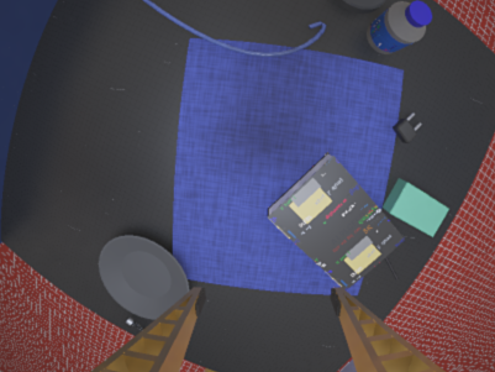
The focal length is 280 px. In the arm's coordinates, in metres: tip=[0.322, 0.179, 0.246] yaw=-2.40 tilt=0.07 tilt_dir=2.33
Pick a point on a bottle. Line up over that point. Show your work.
Bottle: pixel (399, 26)
Where the gripper would land: (267, 179)
Error right in the image ≈ 0.155 m
Error up in the image ≈ 0.201 m
Image right, in the arm's axes = (cos(yaw), sin(yaw)) = (cos(-2.40), sin(-2.40)) = (-0.737, -0.675)
Image up, in the arm's axes = (-sin(yaw), cos(yaw)) = (0.675, -0.737)
Move = error right * image right + error up * image up = 0.155 * (-0.737, -0.675) + 0.201 * (0.675, -0.737) = (0.021, -0.253) m
New position = tip + move = (0.322, 0.179) + (0.021, -0.253) = (0.343, -0.074) m
Distance to move = sqrt(0.021^2 + (-0.253)^2) = 0.254 m
Lined up already (within 0.02 m)? 0.254 >= 0.02, so no
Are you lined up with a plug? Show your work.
Plug: pixel (405, 130)
Where the gripper would land: (267, 179)
Error right in the image ≈ 0.196 m
Error up in the image ≈ 0.074 m
Image right, in the arm's axes = (cos(yaw), sin(yaw)) = (cos(-2.40), sin(-2.40)) = (-0.737, -0.675)
Image up, in the arm's axes = (-sin(yaw), cos(yaw)) = (0.675, -0.737)
Move = error right * image right + error up * image up = 0.196 * (-0.737, -0.675) + 0.074 * (0.675, -0.737) = (-0.095, -0.187) m
New position = tip + move = (0.322, 0.179) + (-0.095, -0.187) = (0.227, -0.008) m
Distance to move = sqrt((-0.095)^2 + (-0.187)^2) = 0.210 m
Lined up (within 0.02 m)? 0.210 >= 0.02, so no
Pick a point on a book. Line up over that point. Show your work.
Book: pixel (335, 223)
Where the gripper would land: (267, 179)
Error right in the image ≈ 0.092 m
Error up in the image ≈ -0.053 m
Image right, in the arm's axes = (cos(yaw), sin(yaw)) = (cos(-2.40), sin(-2.40)) = (-0.737, -0.675)
Image up, in the arm's axes = (-sin(yaw), cos(yaw)) = (0.675, -0.737)
Move = error right * image right + error up * image up = 0.092 * (-0.737, -0.675) + (-0.053) * (0.675, -0.737) = (-0.104, -0.023) m
New position = tip + move = (0.322, 0.179) + (-0.104, -0.023) = (0.218, 0.156) m
Distance to move = sqrt((-0.104)^2 + (-0.023)^2) = 0.107 m
Lined up already (within 0.02 m)? 0.107 >= 0.02, so no
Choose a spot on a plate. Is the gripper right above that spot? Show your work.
Plate: pixel (141, 276)
Where the gripper would land: (267, 179)
Error right in the image ≈ -0.219 m
Error up in the image ≈ -0.171 m
Image right, in the arm's axes = (cos(yaw), sin(yaw)) = (cos(-2.40), sin(-2.40)) = (-0.737, -0.675)
Image up, in the arm's axes = (-sin(yaw), cos(yaw)) = (0.675, -0.737)
Move = error right * image right + error up * image up = -0.219 * (-0.737, -0.675) + (-0.171) * (0.675, -0.737) = (0.046, 0.274) m
New position = tip + move = (0.322, 0.179) + (0.046, 0.274) = (0.368, 0.453) m
Distance to move = sqrt(0.046^2 + 0.274^2) = 0.278 m
Lined up (within 0.02 m)? 0.278 >= 0.02, so no
